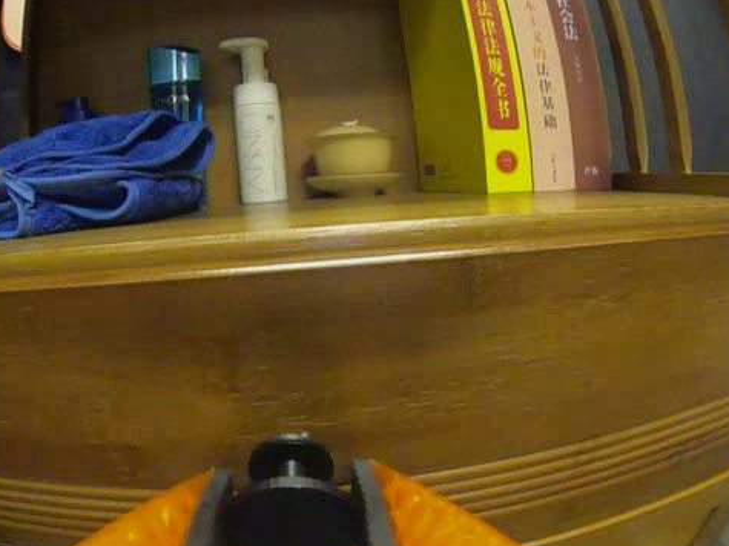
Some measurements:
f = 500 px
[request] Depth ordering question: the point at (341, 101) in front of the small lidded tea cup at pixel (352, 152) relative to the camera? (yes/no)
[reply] No.
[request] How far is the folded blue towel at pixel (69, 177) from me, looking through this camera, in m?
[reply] The camera is 0.223 meters from the folded blue towel at pixel (69, 177).
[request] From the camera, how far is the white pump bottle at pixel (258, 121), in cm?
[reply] It's roughly 44.1 centimeters from the lens.
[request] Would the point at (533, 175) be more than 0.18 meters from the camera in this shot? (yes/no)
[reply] Yes.
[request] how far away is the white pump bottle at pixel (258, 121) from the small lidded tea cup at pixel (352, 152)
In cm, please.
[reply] Roughly 10.0 centimeters in a straight line.
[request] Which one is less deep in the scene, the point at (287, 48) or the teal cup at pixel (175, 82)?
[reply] It's the teal cup at pixel (175, 82).
